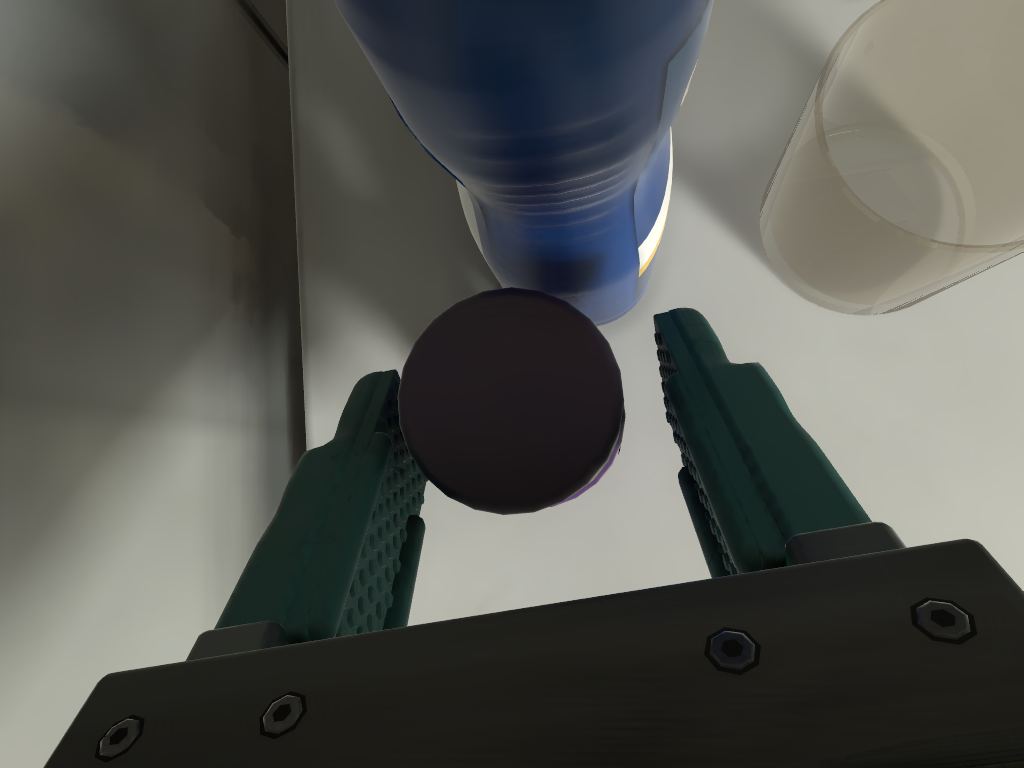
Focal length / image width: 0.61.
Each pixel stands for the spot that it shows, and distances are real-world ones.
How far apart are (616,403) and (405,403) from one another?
0.126 feet

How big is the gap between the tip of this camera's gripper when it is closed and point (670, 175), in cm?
7.8

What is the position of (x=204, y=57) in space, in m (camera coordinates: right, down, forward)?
(-0.125, -0.133, 0.260)

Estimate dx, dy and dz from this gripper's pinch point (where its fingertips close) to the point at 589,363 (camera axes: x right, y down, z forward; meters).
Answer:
(0.008, -0.006, -0.040)

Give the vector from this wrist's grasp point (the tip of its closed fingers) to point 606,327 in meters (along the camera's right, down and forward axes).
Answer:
(0.031, -0.024, 0.091)

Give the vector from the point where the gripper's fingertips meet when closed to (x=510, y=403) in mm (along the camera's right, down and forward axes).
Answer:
(-6, 2, -39)

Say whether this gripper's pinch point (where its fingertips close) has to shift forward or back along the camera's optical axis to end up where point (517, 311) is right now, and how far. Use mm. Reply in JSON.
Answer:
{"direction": "back", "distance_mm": 37}

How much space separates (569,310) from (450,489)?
3.9 cm

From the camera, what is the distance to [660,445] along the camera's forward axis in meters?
0.236

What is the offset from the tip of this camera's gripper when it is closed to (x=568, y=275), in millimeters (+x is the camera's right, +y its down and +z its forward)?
(10, -32, 25)

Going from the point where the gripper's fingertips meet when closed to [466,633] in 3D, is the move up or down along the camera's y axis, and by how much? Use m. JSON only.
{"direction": "down", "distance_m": 0.024}

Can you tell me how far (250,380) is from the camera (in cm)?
26.7

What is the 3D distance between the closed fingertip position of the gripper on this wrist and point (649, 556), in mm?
108

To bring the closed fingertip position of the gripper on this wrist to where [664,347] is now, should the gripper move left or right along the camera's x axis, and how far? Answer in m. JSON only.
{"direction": "right", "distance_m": 0.026}

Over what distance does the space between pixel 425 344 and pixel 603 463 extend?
3.9 cm

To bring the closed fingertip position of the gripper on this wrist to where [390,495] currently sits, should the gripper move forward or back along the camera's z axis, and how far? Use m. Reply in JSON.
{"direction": "back", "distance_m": 0.024}

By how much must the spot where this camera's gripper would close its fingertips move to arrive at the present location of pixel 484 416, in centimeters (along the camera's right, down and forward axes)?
(-1.0, 0.4, -3.8)

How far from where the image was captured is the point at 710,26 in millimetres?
254

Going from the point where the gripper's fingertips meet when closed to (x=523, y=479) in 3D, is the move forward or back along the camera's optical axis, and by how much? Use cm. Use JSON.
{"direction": "back", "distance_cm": 4.1}

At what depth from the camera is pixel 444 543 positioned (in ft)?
0.799
